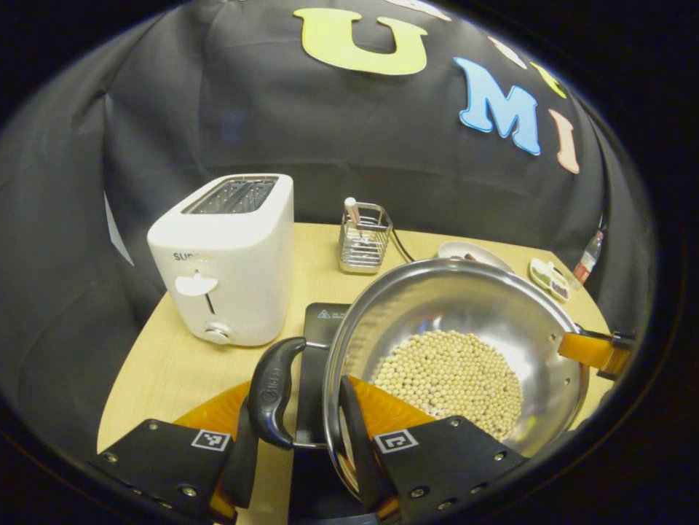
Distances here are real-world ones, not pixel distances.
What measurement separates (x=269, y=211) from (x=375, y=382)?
0.650 ft

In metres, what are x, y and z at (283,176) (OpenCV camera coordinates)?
(-0.093, -0.147, 0.314)

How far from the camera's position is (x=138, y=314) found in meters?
0.444

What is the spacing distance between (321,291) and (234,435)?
0.306 meters

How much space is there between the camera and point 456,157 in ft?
1.714

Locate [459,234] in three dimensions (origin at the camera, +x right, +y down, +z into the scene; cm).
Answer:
(36.0, -10.2, 69.5)

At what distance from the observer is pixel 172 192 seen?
432 millimetres

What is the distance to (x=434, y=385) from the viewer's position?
0.186m

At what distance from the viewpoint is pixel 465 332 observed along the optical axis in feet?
0.812

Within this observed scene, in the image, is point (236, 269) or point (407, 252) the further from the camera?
point (407, 252)

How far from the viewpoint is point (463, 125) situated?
458 mm

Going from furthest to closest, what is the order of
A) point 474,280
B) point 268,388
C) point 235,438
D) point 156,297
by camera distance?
point 156,297 > point 474,280 > point 268,388 > point 235,438

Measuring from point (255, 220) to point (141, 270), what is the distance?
625 millimetres

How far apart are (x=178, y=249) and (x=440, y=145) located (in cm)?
60.9

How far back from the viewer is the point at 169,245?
139 mm

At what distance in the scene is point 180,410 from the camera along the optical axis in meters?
0.145

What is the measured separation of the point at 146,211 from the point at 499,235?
1.121m

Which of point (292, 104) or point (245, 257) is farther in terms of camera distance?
point (292, 104)

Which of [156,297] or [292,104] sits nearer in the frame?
[292,104]

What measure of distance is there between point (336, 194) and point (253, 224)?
1.350 ft

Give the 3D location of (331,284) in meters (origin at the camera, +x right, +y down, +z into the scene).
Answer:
(-0.029, 0.040, 0.384)

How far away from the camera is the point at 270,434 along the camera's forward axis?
0.246 ft

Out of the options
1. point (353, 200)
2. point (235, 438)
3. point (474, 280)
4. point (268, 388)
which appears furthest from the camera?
point (353, 200)
